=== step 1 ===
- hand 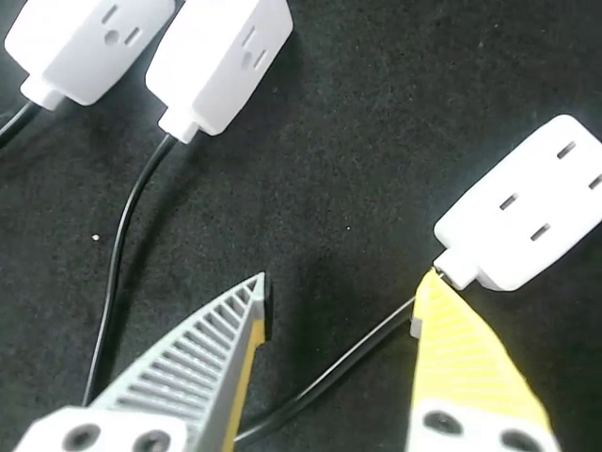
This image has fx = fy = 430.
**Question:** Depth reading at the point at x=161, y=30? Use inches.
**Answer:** 6.1

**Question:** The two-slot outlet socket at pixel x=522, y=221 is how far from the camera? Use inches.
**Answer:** 4.8

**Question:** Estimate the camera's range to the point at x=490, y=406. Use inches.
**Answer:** 3.2

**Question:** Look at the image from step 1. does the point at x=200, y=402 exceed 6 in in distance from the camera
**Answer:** nope

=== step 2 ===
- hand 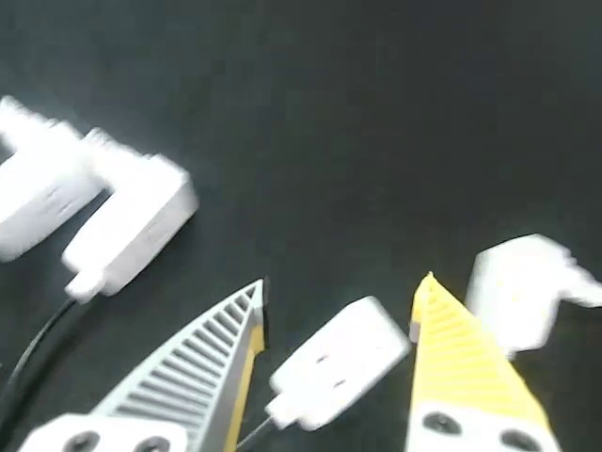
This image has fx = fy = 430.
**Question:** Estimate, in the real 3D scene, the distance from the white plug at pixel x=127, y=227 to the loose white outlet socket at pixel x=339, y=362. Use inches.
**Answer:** 4.1

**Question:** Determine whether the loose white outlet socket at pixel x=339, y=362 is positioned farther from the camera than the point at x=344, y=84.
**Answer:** nope

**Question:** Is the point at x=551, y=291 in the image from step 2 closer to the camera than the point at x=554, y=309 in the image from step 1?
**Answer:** nope

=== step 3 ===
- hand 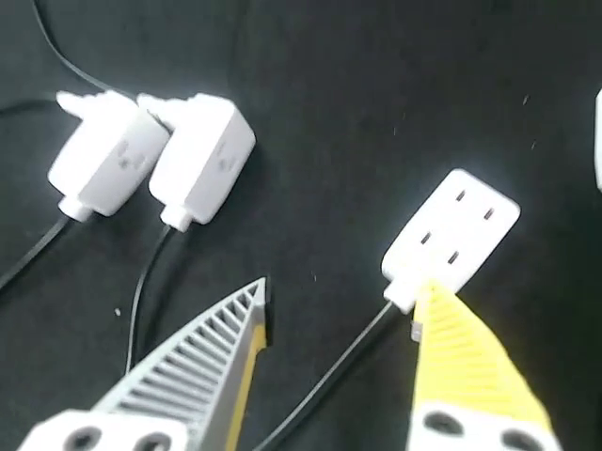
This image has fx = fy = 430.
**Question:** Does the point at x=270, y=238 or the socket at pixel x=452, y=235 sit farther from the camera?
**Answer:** point at x=270, y=238

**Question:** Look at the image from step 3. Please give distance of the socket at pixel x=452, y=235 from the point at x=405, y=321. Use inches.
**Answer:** 1.5

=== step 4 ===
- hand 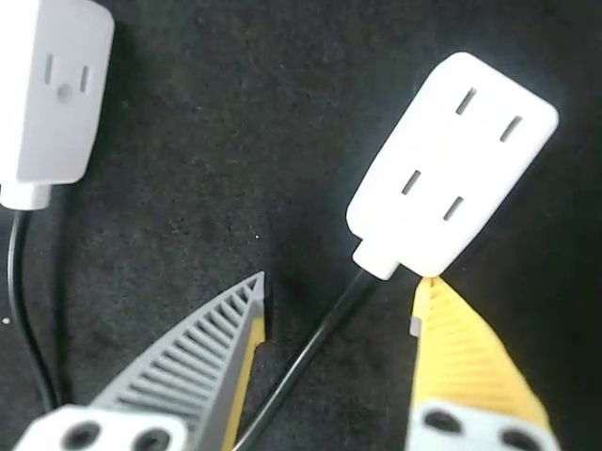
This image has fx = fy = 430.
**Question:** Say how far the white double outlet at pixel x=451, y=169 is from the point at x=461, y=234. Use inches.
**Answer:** 0.6

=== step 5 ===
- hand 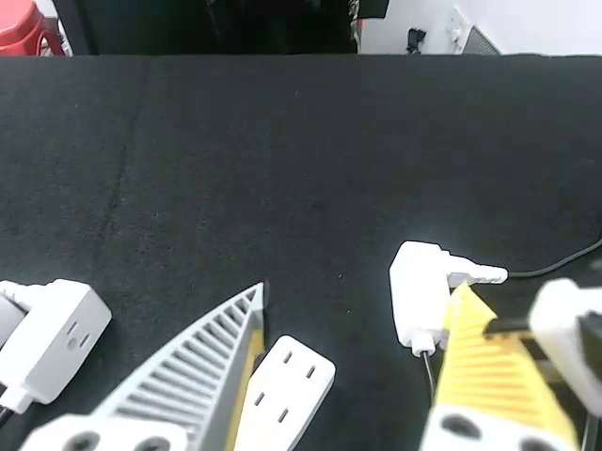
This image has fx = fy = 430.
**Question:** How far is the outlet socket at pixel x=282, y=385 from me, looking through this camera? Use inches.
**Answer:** 7.4

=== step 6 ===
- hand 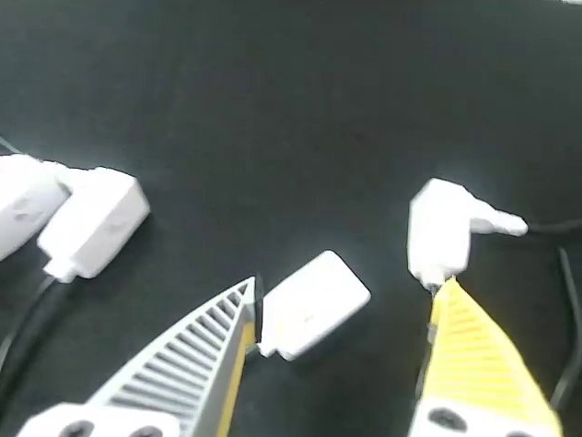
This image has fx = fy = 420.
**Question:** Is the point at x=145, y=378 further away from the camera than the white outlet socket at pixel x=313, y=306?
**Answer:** nope

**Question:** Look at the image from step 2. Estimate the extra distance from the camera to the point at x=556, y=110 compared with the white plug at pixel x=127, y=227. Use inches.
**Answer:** 3.9

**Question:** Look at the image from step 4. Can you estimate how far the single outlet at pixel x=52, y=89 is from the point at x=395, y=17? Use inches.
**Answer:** 3.5

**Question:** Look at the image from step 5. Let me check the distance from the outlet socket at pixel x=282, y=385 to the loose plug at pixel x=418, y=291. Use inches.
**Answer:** 3.3

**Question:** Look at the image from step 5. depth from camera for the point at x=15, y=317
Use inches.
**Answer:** 8.4

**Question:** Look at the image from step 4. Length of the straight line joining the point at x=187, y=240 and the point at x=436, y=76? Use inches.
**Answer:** 3.2

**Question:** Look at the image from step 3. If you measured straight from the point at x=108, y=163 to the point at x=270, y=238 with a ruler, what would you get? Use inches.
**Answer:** 3.0

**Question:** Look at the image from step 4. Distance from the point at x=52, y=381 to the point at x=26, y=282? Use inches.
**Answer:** 1.4

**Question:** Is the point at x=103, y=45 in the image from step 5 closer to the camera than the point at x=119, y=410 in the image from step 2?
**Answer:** nope

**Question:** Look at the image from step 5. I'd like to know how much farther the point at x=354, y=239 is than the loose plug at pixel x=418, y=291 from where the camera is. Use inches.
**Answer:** 2.2

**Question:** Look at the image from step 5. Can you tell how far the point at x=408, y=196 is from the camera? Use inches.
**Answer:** 11.9

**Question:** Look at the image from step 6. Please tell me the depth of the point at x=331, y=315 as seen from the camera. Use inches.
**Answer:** 7.7

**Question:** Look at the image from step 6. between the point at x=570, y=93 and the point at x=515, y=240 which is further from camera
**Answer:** point at x=570, y=93

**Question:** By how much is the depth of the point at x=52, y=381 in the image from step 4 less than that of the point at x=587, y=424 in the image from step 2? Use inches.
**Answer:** 2.6

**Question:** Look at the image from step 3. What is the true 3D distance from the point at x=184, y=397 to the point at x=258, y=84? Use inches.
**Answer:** 6.5

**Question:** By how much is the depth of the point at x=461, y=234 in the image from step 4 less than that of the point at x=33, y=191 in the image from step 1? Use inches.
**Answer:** 1.9

